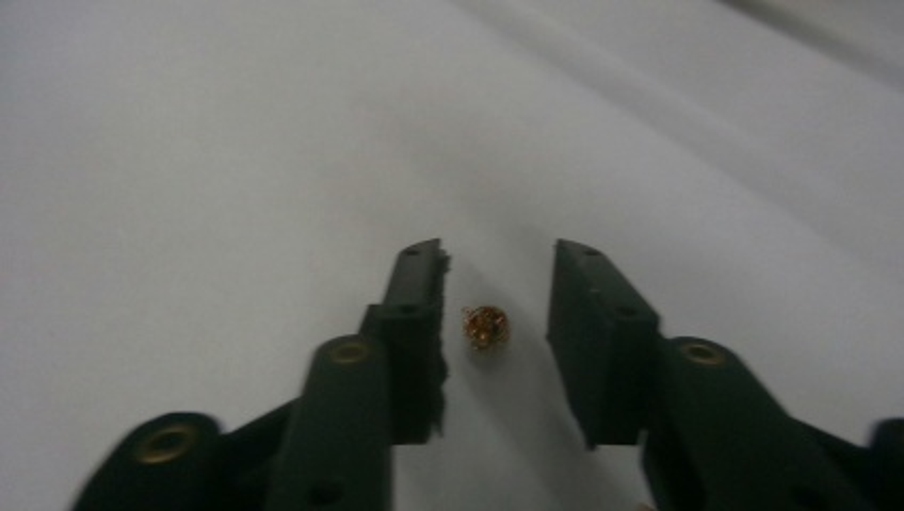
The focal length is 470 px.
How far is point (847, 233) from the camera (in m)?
0.137
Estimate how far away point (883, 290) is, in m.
0.130
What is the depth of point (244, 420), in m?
0.123
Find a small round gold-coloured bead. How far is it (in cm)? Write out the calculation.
Location: (485, 326)
Endpoints: (486, 305), (486, 352)
Size in the image = 352 - 305 = 47 px
Real size ≈ 1.3 cm
Depth = focal length * real size / size in the image = 470 * 1.3 / 47 = 13.0 cm
